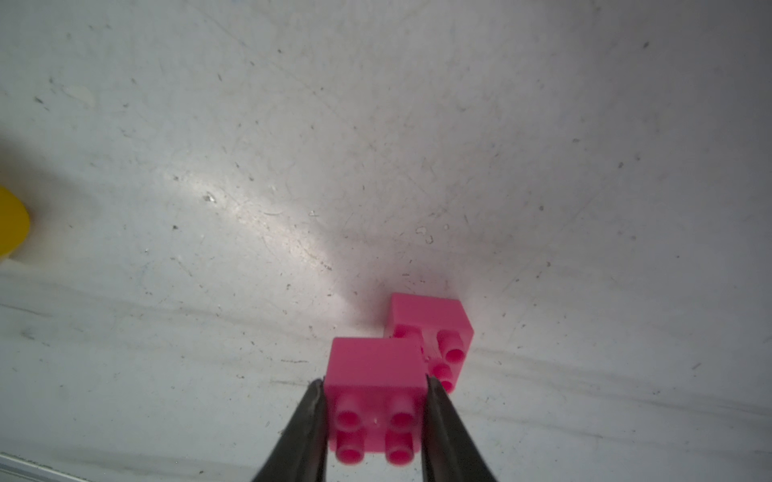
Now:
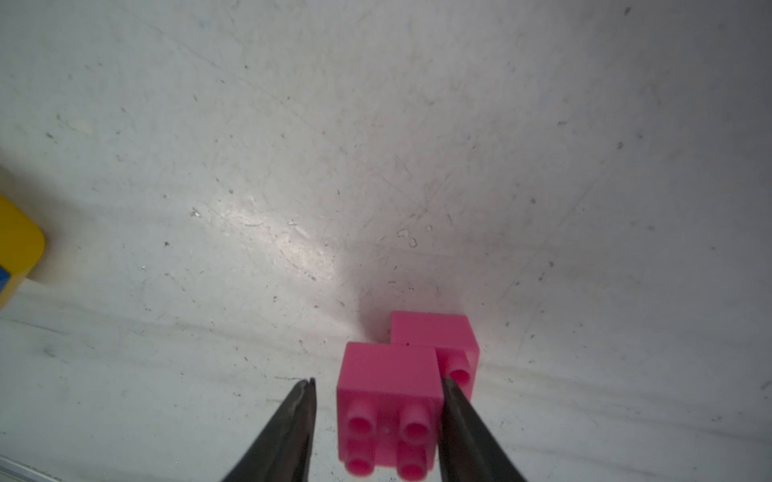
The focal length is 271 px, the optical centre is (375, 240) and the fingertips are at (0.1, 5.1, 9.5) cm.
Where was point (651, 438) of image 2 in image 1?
[605, 409]
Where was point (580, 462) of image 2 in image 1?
[546, 429]
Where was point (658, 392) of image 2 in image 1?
[617, 372]
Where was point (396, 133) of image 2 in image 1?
[426, 135]
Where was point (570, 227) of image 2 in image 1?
[569, 233]
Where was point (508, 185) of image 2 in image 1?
[522, 192]
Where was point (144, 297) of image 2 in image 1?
[145, 280]
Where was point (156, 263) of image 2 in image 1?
[161, 246]
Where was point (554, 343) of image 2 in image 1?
[541, 332]
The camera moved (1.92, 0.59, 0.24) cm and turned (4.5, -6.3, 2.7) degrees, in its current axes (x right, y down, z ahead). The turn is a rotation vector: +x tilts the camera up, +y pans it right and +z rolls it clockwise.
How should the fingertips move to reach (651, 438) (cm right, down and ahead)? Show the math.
Match in image 1: (605, 409)
Lens distortion: small
Without the rotation = (605, 409) rotated by (-4.5, 6.3, -2.7) degrees = (688, 448)
Disparity in x = 688 - 651 = 37 px
Pixels from centre = 688 - 375 = 313 px
Depth = (focal length · move right - pixels from centre · move ahead) / disparity = (271 · 1.92 - 313 · 0.24) / 37 = (520.32 - 75.12) / 37 = 445.2 / 37 = 12.0 cm
Right of the camera ≈ 12.3 cm
Down from the camera ≈ 8.2 cm
From the fingertips = (right, down, depth) - fingertips = (12.3, 8.2, 12.0) - (0.1, 5.1, 9.5) = (12.2, 3.1, 2.5) cm
Is that point where the fingertips would close? no
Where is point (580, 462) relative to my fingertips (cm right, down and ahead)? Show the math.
Match in image 1: (546, 429)
Lens distortion: small
Without the rotation = (546, 429) rotated by (-4.5, 6.3, -2.7) degrees = (615, 471)
Disparity in x = 615 - 580 = 35 px
Pixels from centre = 615 - 375 = 240 px
Depth = (focal length · move right - pixels from centre · move ahead) / disparity = (271 · 1.92 - 240 · 0.24) / 35 = (520.32 - 57.6) / 35 = 462.72 / 35 = 13.2 cm
Right of the camera ≈ 10.0 cm
Down from the camera ≈ 10.1 cm
From the fingertips = (right, down, depth) - fingertips = (10.0, 10.1, 13.2) - (0.1, 5.1, 9.5) = (9.9, 5.0, 3.7) cm
Is that point where the fingertips would close? no
